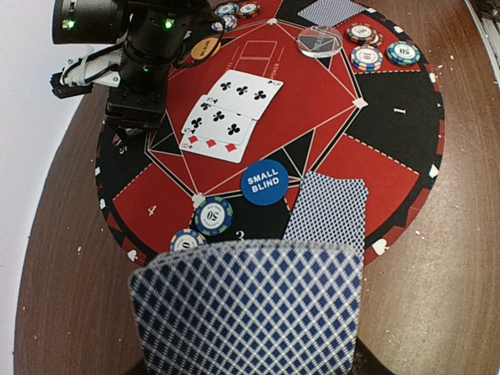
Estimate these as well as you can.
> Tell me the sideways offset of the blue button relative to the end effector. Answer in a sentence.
Measured left/right from the fingertips, the blue button sits 0.4 centimetres right.
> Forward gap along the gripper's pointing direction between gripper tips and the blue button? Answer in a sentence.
The fingertips would draw level with the blue button after a forward move of 17.9 centimetres.
